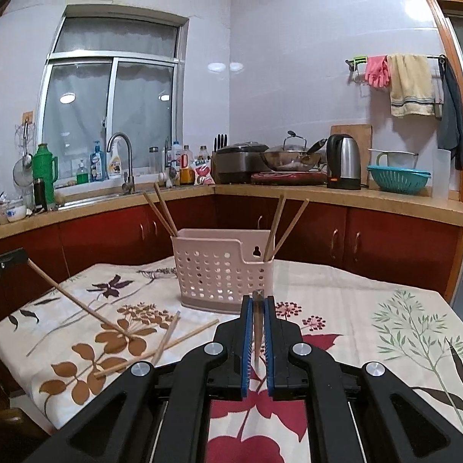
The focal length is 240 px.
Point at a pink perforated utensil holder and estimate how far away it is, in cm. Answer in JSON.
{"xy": [221, 266], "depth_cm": 40.5}
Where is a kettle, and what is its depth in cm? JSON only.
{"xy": [341, 146], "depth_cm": 82.5}
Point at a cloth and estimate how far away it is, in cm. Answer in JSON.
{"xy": [411, 93], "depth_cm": 75.7}
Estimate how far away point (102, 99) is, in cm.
115.1
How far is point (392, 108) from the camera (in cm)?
89.5
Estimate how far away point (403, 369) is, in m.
0.260
